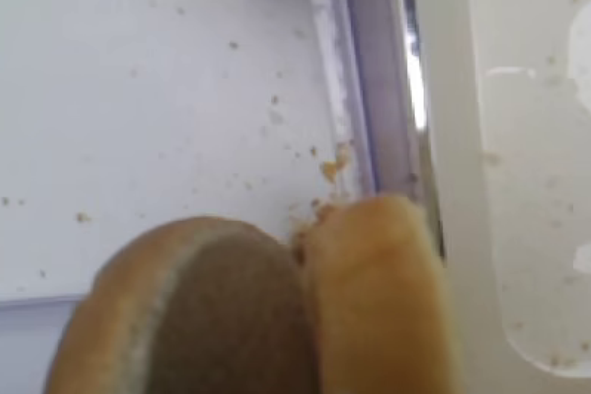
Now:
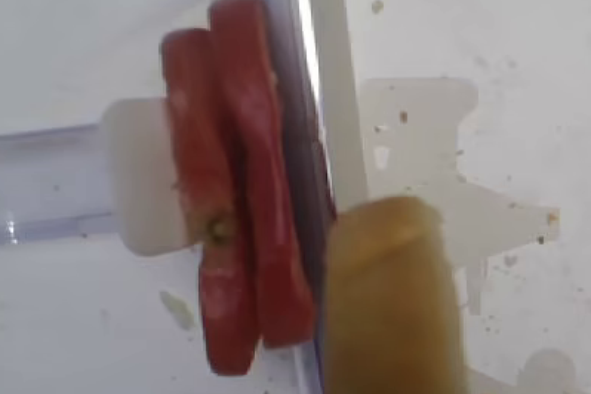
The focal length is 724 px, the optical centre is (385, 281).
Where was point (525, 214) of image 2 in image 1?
out of view
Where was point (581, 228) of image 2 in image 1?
out of view
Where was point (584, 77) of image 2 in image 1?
out of view
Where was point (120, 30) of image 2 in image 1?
out of view
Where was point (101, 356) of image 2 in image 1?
[27, 35]
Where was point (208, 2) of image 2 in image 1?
out of view
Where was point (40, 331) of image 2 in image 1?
out of view
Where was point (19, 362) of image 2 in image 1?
out of view
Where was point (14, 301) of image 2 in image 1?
out of view
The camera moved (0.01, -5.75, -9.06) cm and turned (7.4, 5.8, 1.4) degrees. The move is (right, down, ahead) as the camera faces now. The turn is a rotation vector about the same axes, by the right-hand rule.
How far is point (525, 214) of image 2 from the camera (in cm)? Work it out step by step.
Match in image 1: out of view, so can't triangulate
Depth ≈ 23.1 cm
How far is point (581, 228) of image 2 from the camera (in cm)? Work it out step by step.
Match in image 1: out of view, so can't triangulate
Depth ≈ 23.1 cm
